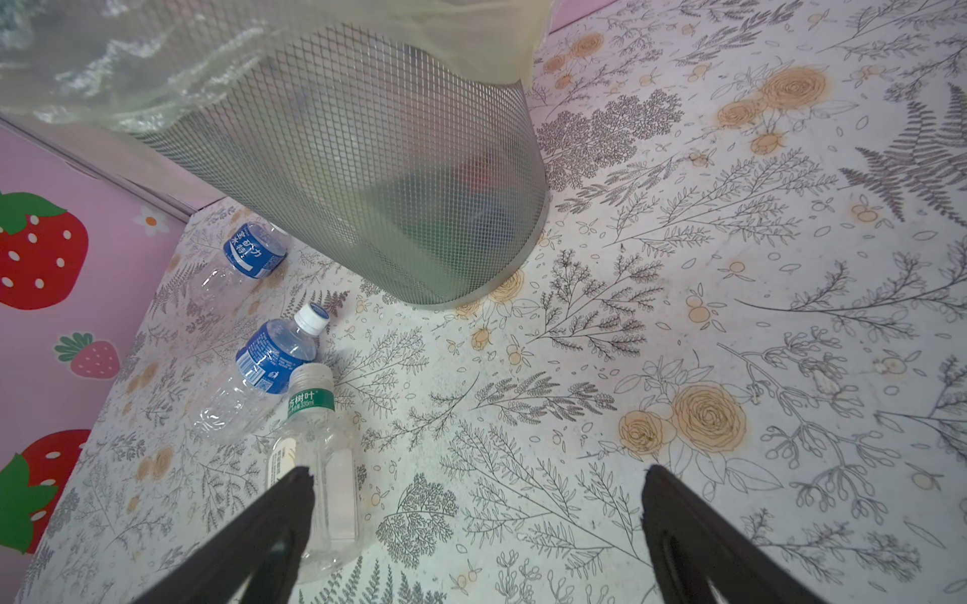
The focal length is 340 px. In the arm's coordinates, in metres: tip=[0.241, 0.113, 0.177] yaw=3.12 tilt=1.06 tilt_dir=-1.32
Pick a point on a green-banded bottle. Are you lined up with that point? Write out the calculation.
Green-banded bottle: at (314, 449)
Where the gripper would land, going straight down: (581, 498)
Gap right in the picture ~ -0.206 m
Gap up in the picture ~ 0.035 m
Picture right, in the arm's axes = (cos(yaw), sin(yaw)) = (cos(3.12), sin(3.12)) = (-1.000, 0.022)
Picture up, in the arm's axes = (-sin(yaw), cos(yaw)) = (-0.022, -1.000)
Move = gap right * picture right + gap up * picture up = -0.206 * (-1.000, 0.022) + 0.035 * (-0.022, -1.000) = (0.205, -0.040) m
New position = tip + move = (0.241, 0.113) + (0.205, -0.040) = (0.446, 0.073) m
Length of the move = sqrt(0.205**2 + (-0.040)**2) = 0.209 m
Lined up (within 0.02 m)? 0.209 >= 0.02, so no
